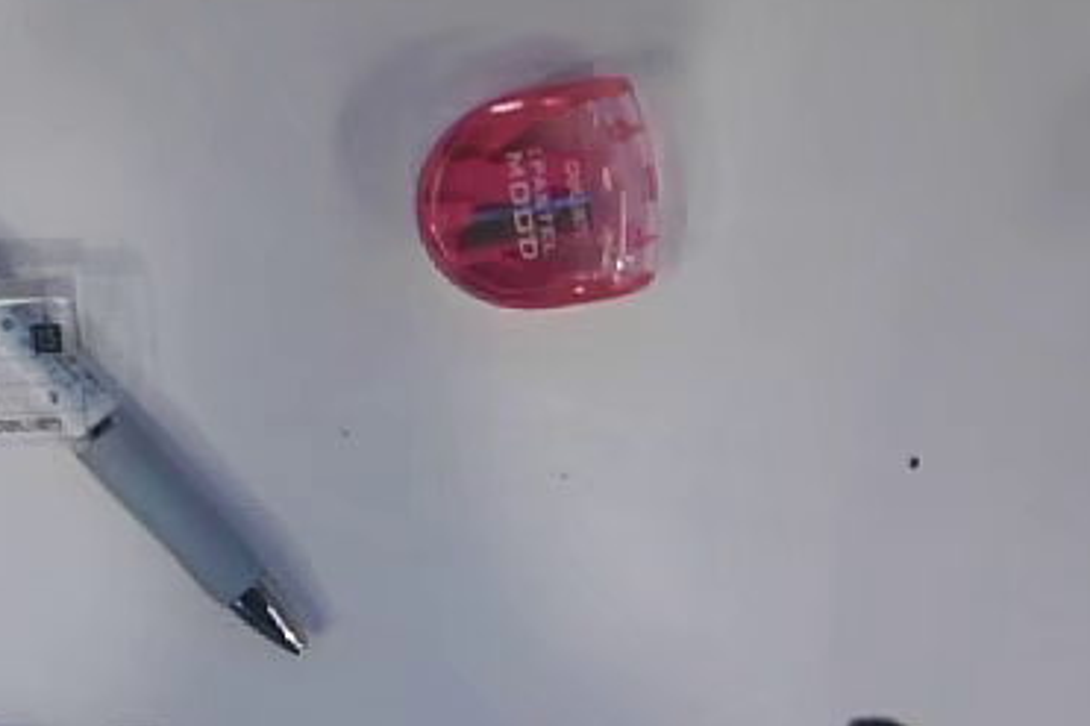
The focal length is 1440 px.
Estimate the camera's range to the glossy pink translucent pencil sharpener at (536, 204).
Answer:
239 millimetres
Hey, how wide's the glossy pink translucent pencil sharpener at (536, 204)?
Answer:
41 millimetres
